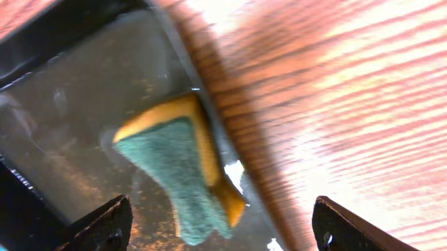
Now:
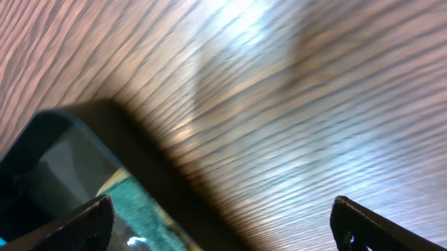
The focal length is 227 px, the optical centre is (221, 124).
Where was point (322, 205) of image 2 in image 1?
[375, 178]
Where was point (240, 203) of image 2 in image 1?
[287, 169]
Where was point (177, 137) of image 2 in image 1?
[240, 79]
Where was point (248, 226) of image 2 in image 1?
[286, 198]
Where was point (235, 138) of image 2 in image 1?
[314, 91]
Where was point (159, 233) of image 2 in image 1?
[197, 197]
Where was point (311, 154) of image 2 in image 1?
[389, 121]
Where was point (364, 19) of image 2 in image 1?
out of view
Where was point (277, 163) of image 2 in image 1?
[349, 127]
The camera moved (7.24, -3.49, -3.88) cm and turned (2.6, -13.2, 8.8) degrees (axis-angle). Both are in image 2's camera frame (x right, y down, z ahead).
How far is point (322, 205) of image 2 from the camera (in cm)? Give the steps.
Match in image 1: (375, 178)
Lens distortion: small
Without the rotation = (375, 178) rotated by (-2.6, 13.2, -8.8) degrees = (480, 168)
Parallax in x = 480 - 322 = 158 px
Pixels from centre = 480 - 221 = 259 px
Depth = (focal length · move right - pixels from centre · move ahead) / parallax = (227 · 7.24 - 259 · (-3.88)) / 158 = (1643.48 - (-1004.92)) / 158 = 2648.4 / 158 = 16.8 cm
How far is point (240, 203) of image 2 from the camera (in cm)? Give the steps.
Match in image 1: (287, 169)
Lens distortion: small
Without the rotation = (287, 169) rotated by (-2.6, 13.2, -8.8) degrees = (358, 169)
Parallax in x = 358 - 240 = 118 px
Pixels from centre = 358 - 221 = 137 px
Depth = (focal length · move right - pixels from centre · move ahead) / parallax = (227 · 7.24 - 137 · (-3.88)) / 118 = (1643.48 - (-531.56)) / 118 = 2175.04 / 118 = 18.4 cm
